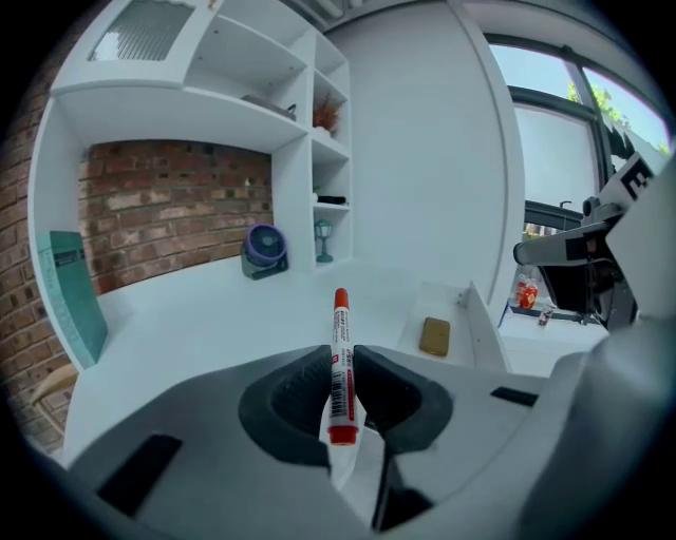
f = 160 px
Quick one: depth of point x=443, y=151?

576 mm

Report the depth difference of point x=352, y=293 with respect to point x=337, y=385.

333 mm

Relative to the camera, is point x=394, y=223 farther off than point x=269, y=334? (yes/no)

Yes

